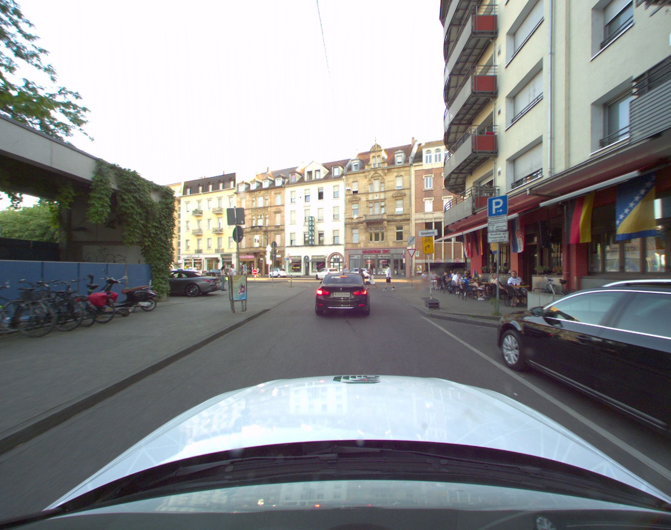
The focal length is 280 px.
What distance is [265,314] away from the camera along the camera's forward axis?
10204 millimetres

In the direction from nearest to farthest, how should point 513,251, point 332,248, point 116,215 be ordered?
point 513,251 < point 116,215 < point 332,248

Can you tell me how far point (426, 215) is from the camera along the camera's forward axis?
133 ft

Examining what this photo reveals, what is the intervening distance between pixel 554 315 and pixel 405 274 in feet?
128

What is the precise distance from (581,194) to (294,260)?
44231mm

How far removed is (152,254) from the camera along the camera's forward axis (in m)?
12.4

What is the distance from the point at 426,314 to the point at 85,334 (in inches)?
358

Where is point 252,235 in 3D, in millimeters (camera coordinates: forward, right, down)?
(53456, -15053, -5391)

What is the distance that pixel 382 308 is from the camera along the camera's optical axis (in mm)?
10704

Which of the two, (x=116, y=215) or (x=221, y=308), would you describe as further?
(x=116, y=215)

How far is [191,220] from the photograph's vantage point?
6211cm

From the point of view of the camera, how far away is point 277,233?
2050 inches

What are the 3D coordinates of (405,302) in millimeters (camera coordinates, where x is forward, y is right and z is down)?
(13023, 3296, 1723)

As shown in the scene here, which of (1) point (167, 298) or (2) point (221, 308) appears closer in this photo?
(2) point (221, 308)

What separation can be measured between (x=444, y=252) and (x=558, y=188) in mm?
32179

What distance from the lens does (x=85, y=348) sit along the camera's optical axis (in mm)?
5461

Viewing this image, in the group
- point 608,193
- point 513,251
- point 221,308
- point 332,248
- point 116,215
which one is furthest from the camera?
point 332,248

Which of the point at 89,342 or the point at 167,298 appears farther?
the point at 167,298

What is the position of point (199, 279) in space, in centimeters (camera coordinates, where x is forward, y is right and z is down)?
(1550, -716, 74)

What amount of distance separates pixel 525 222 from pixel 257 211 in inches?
1928

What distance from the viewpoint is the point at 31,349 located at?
212 inches

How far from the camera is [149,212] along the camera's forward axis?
1247 cm

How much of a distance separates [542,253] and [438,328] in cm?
682
